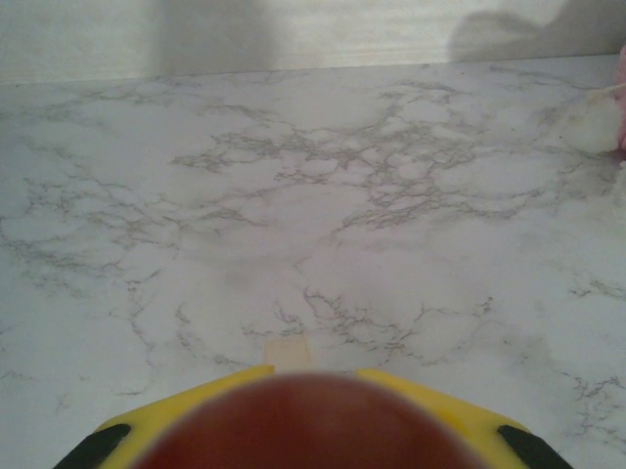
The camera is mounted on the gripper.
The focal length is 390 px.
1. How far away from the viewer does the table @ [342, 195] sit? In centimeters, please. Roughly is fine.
About 37 cm.
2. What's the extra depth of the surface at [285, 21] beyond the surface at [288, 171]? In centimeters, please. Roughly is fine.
About 6 cm.
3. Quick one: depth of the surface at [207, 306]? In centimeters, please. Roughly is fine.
About 31 cm.
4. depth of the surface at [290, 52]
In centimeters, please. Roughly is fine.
About 49 cm.
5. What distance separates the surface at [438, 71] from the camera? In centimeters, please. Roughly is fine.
About 49 cm.
